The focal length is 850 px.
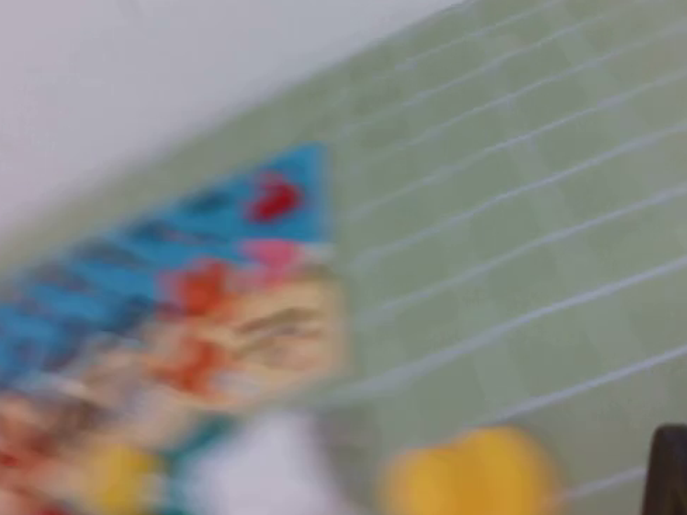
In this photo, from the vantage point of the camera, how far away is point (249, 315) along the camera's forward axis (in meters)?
0.395

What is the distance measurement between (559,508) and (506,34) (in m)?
0.261

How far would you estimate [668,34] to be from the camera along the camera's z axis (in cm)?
38.1

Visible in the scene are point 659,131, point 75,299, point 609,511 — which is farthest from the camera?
point 75,299

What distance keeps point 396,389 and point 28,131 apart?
0.316 m

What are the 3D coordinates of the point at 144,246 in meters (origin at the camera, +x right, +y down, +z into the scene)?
(-0.112, -0.006, 0.479)

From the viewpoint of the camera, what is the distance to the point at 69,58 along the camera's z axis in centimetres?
49.1

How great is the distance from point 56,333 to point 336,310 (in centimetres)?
18.4

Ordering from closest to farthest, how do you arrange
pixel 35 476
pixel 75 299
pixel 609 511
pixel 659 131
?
pixel 609 511
pixel 659 131
pixel 35 476
pixel 75 299

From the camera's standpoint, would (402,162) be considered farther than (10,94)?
No

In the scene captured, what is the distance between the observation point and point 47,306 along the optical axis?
1.615ft

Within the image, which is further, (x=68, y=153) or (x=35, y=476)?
(x=68, y=153)

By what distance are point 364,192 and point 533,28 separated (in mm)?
123

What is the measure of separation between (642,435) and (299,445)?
121 mm

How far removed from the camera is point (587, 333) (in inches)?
11.79

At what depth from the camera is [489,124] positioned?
399 millimetres

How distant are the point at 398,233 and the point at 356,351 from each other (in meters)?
0.062

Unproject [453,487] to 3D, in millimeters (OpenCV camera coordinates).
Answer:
(35, 73, 268)

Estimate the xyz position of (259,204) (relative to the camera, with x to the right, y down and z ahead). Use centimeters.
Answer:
(-4.4, -2.8, 44.7)

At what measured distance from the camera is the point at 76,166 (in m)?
0.543

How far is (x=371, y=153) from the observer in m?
0.428

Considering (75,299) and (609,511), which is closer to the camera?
(609,511)

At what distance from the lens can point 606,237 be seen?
32.2 centimetres
